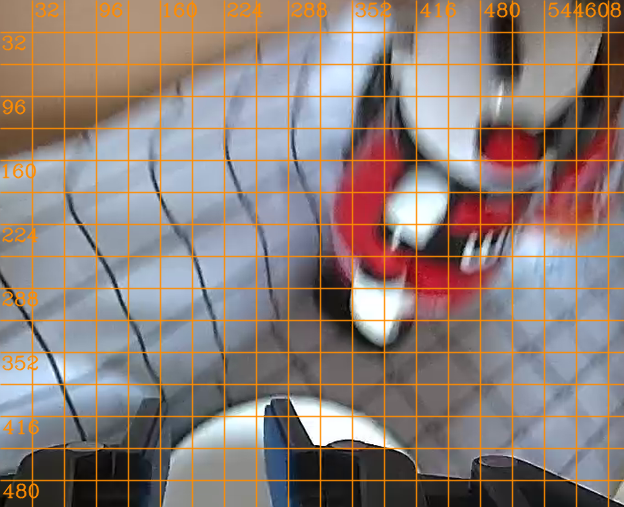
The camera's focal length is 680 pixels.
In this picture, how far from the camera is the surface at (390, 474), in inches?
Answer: 3.7 inches.
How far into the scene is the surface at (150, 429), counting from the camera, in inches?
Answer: 4.6 inches.
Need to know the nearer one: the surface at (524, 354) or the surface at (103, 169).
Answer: The surface at (103, 169).
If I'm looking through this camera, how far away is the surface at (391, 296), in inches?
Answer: 12.2 inches.
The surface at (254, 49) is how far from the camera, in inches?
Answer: 12.3 inches.
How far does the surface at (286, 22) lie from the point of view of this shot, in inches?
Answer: 12.2 inches.
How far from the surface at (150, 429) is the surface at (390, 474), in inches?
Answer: 1.8 inches.
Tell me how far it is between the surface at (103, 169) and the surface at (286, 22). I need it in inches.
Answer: 4.4 inches.
